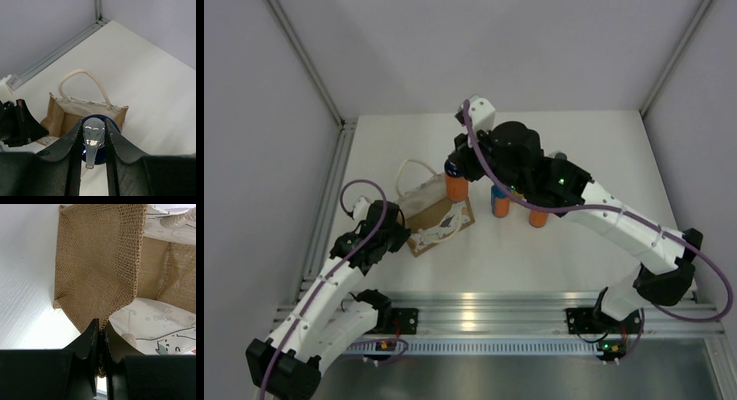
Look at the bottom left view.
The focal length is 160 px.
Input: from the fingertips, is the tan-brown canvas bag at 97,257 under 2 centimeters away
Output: no
